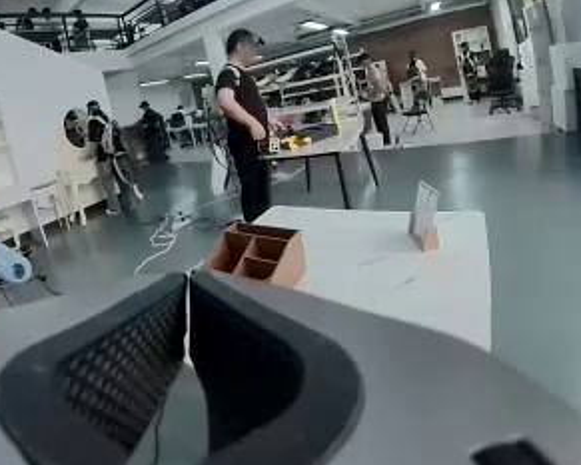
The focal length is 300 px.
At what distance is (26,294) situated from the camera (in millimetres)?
2010

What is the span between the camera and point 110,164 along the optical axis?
3295 millimetres

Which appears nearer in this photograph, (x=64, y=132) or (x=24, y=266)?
(x=24, y=266)

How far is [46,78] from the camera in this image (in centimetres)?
273.7

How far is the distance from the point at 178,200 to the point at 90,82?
2.314 meters

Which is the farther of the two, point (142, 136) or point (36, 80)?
point (142, 136)

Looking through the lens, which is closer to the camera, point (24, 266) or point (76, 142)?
point (24, 266)

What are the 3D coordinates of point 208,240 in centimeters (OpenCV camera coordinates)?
(-71.1, 9.0, 268.0)

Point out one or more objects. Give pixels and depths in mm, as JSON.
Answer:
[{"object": "box", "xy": [254, 256], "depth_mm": 753}]

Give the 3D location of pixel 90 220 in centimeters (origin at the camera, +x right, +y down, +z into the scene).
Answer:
(-257.4, -2.0, 346.5)

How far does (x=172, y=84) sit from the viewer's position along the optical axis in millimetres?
5065

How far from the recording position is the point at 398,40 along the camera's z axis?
512.0 centimetres

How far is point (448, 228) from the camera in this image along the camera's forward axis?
2.744 feet

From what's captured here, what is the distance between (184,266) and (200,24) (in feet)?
13.253

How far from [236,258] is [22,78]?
12.987 feet

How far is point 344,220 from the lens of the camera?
0.998 metres

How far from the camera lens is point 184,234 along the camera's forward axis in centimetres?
283.8

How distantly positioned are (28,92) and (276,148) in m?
3.307
